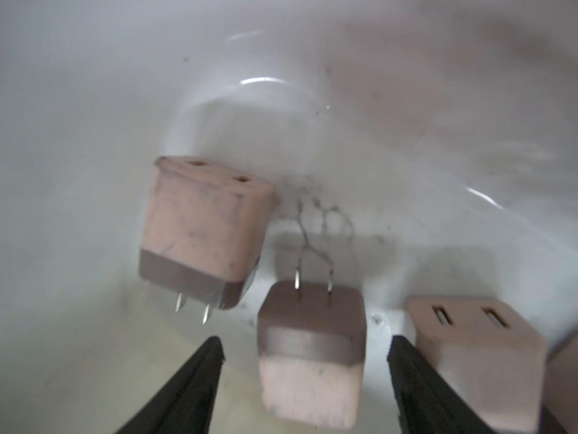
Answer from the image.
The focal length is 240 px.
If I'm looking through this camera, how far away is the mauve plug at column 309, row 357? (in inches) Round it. 3
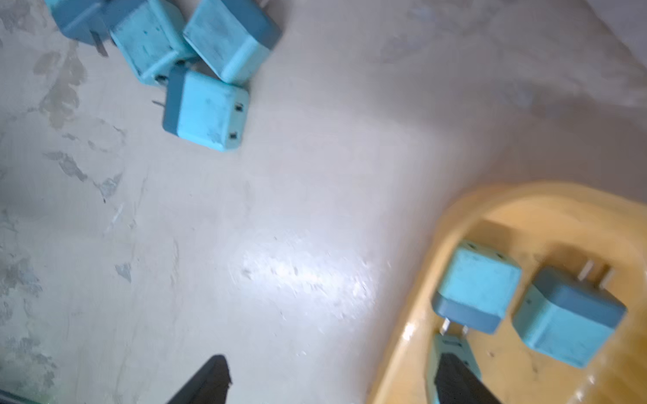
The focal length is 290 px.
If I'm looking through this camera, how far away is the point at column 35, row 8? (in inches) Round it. 9
